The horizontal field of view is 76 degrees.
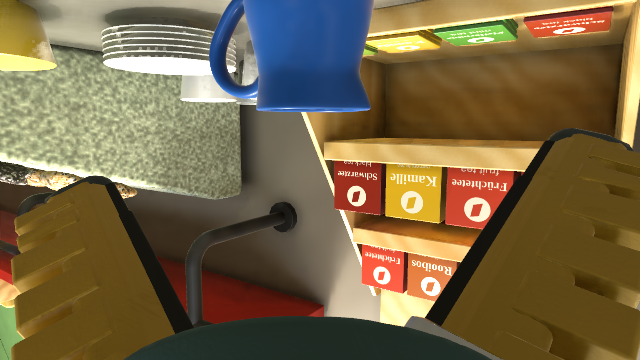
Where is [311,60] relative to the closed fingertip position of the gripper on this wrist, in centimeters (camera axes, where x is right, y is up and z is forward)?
(-0.6, 6.7, 9.6)

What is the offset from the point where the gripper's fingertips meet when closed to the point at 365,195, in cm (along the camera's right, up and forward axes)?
(5.6, -1.4, 40.1)

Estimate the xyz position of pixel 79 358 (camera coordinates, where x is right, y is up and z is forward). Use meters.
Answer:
(-0.039, -0.029, 0.067)

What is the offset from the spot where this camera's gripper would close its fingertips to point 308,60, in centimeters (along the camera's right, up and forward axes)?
(-0.7, 6.7, 9.6)

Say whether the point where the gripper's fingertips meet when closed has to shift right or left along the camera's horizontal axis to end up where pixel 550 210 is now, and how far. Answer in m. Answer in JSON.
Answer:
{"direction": "right", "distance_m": 0.042}

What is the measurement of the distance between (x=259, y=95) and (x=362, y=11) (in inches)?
2.82

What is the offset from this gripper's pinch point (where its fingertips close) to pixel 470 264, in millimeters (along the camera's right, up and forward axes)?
(25, -10, -45)

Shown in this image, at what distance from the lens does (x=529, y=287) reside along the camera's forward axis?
0.211 ft

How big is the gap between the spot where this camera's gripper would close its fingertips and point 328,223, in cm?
69.5

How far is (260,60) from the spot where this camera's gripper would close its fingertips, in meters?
0.135

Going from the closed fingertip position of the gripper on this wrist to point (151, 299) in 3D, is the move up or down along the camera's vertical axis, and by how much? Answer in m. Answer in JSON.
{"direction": "down", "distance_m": 0.017}

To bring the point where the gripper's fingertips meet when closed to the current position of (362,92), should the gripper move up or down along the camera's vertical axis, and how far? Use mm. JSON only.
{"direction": "up", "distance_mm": 53}

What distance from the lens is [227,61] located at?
1.559 ft

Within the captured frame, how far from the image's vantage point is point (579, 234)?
0.072m

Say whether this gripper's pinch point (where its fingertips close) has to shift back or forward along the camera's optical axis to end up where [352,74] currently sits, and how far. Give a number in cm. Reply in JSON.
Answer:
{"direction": "forward", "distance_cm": 10.6}

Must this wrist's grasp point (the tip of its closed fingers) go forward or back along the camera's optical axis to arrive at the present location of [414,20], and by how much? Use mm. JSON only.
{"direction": "forward", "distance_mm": 250}

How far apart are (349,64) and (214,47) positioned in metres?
0.100

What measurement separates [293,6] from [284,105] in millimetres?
49

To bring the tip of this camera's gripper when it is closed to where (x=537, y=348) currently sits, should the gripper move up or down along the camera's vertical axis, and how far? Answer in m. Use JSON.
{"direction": "down", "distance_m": 0.018}

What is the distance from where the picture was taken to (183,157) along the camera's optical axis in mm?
751
